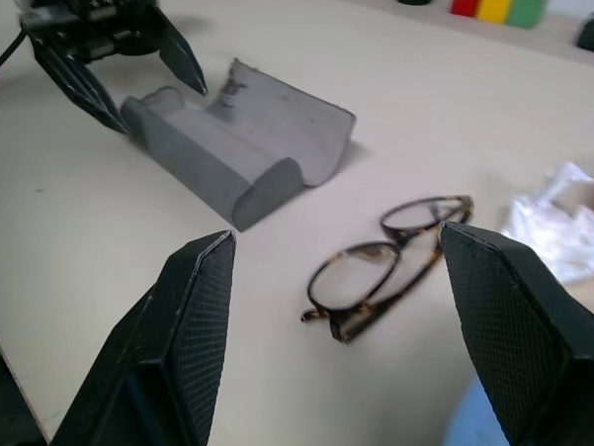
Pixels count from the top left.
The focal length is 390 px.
(1) camera to the surface at (189,338) distance pls
No need to be exact.
Solution: The distance between the lens and the surface at (189,338) is 67 millimeters.
(2) Please give distance of the surface at (159,116) from the surface at (189,338). No need to be exact.
Solution: The vector from the surface at (159,116) to the surface at (189,338) has a length of 255 millimeters.
(3) How far away does the surface at (292,195) sit from the point where this was shot? No need to be exact.
Solution: The photo places the surface at (292,195) at a depth of 270 millimeters.
(4) What is the distance between the camera and the surface at (546,414)? No need to be exact.
Solution: The z-distance from the camera to the surface at (546,414) is 62 millimeters.
(5) what is distance of the surface at (159,116) to the camera
No need to be exact.
Solution: The z-distance from the camera to the surface at (159,116) is 287 millimeters.
(6) What is the depth value of the surface at (445,243)? No need to be exact.
Solution: The z-distance from the camera to the surface at (445,243) is 102 millimeters.
(7) Which is closer to where the photo was taken from, the surface at (126,111) or the surface at (185,391)?
Solution: For the surface at (126,111) versus the surface at (185,391), closer to the camera is the surface at (185,391).
